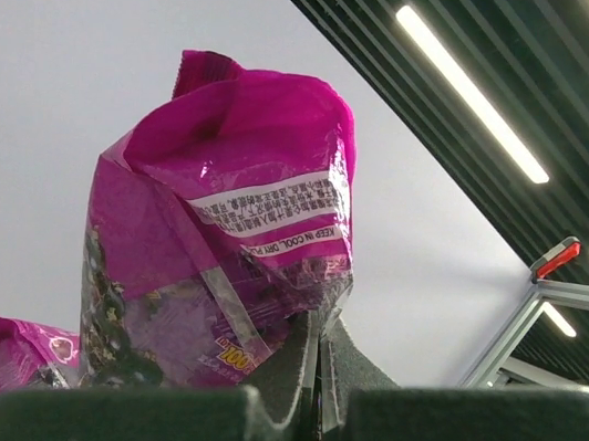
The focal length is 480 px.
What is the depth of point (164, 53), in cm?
69.7
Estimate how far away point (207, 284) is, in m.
0.143
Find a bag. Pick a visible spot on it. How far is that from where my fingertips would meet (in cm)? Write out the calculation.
Where the fingertips would meet: at (322, 313), depth ≈ 14.9 cm
Bag: at (220, 223), depth ≈ 13.5 cm
Ahead = object depth - fingertip depth = 13.5 - 14.9 = -1.4 cm
Right of the fingertips ≈ -2.9 cm
Down from the fingertips ≈ -2.7 cm
Total distance = sqrt(ahead^2 + right^2 + down^2) = sqrt((-1.4)^2 + (-2.9)^2 + (-2.7)^2) = 4.2 cm
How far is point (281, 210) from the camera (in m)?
0.134
